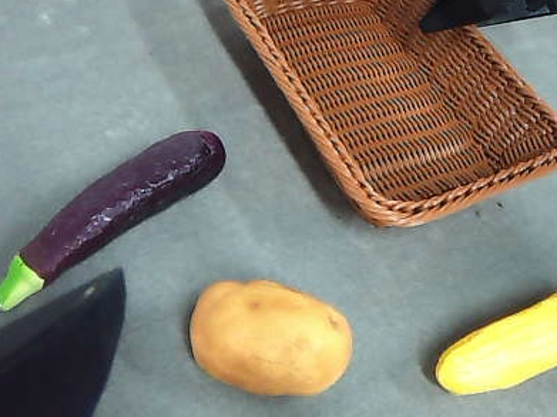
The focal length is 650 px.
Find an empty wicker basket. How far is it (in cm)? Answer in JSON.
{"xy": [455, 204], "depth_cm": 42.9}
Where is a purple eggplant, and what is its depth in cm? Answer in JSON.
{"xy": [123, 199], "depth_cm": 40.4}
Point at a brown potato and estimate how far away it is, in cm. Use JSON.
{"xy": [271, 339], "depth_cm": 34.7}
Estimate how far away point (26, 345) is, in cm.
9.6
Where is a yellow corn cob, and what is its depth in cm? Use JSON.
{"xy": [506, 347], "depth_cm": 39.9}
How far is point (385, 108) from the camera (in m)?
0.550
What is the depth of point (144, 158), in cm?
42.5
